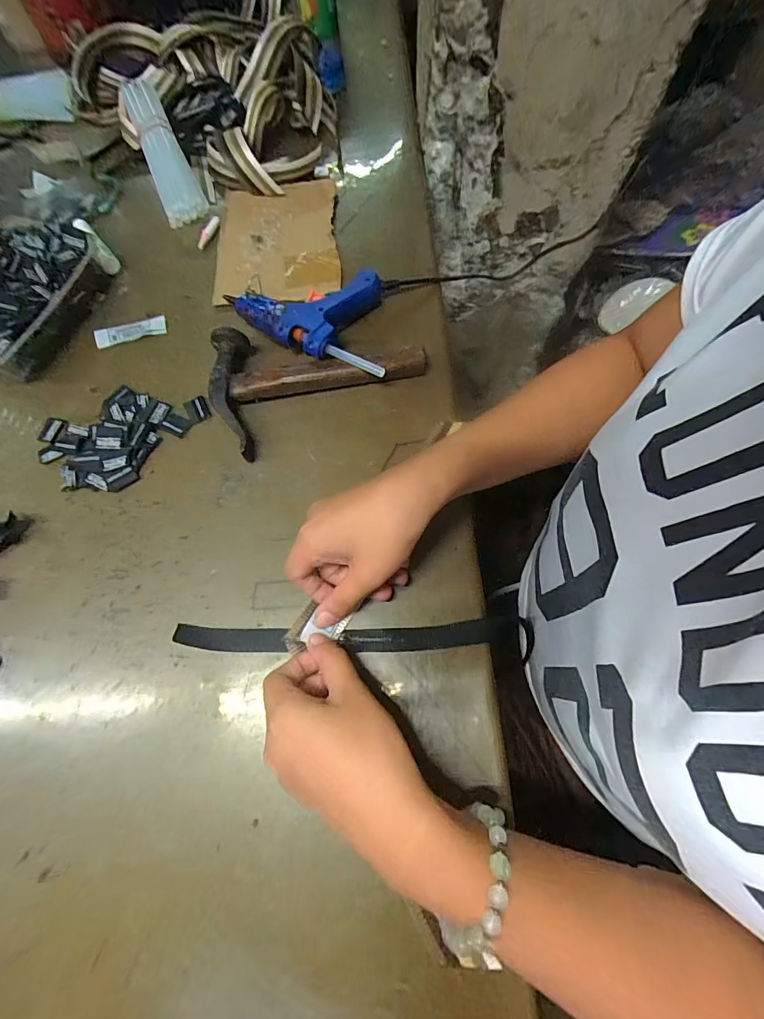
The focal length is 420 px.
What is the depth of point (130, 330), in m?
0.409
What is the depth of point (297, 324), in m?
0.367
